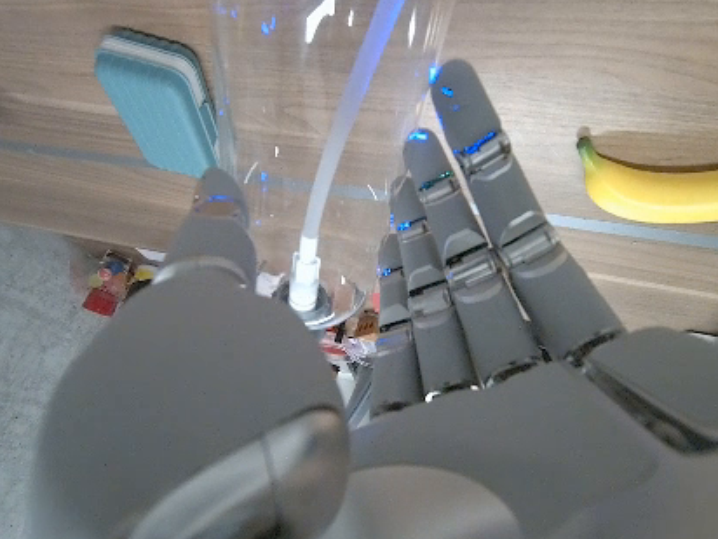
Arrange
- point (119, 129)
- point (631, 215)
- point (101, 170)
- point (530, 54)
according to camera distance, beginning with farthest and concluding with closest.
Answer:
point (101, 170)
point (119, 129)
point (631, 215)
point (530, 54)

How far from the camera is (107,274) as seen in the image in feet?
3.44

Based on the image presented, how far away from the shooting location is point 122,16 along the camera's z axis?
1.090ft

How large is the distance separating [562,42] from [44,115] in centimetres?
54.3

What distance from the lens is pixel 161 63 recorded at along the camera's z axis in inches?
12.84

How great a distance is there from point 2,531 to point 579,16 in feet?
4.84

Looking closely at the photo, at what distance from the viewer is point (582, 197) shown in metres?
0.37

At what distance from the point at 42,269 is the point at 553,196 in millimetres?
1173

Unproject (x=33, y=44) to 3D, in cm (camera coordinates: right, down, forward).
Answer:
(-29.9, -18.9, 38.2)

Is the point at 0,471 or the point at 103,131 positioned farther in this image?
the point at 0,471

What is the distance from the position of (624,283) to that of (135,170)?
65.0 centimetres

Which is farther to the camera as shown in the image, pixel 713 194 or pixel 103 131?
pixel 103 131

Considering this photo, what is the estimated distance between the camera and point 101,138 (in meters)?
0.49

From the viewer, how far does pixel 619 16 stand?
0.24 m

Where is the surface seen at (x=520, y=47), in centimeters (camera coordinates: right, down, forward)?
(11.1, -13.8, 26.9)

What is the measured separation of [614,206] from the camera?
0.33 m

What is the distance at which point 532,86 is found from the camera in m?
0.29

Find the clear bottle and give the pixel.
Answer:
[272,82]
